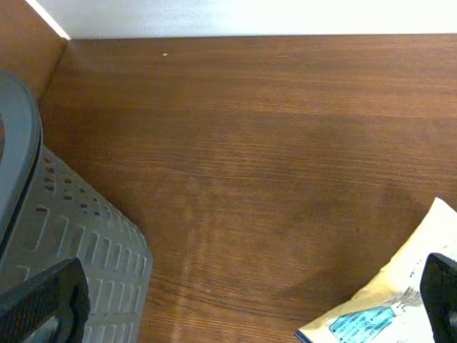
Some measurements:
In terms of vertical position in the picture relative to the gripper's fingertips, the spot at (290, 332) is further down.
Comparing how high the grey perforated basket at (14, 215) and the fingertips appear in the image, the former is higher.
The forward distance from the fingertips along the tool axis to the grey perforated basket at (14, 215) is 2.8 inches.
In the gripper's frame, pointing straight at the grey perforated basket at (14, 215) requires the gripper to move down.
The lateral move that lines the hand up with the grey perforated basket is 4.9 inches to the left.
